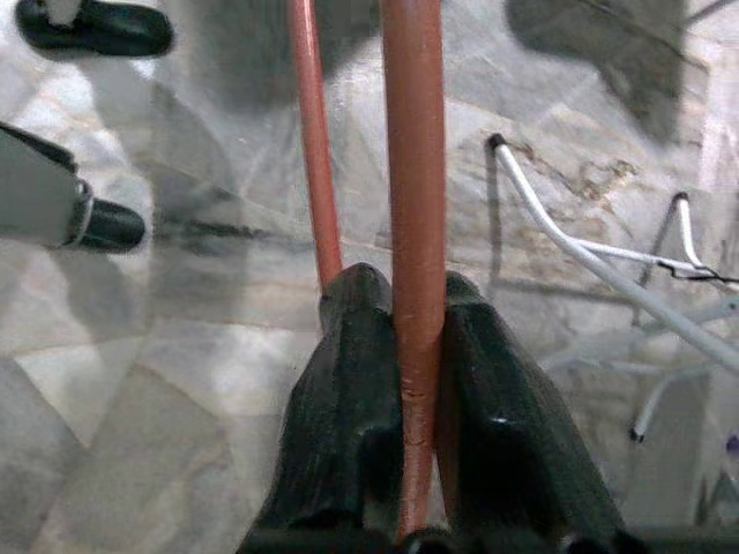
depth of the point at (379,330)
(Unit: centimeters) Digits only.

7.1

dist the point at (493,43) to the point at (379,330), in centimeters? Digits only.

95.0

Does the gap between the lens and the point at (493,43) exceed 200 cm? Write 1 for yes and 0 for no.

0

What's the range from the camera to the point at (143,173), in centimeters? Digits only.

67.9

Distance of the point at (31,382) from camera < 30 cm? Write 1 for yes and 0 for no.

0

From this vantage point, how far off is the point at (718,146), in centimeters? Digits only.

111.2

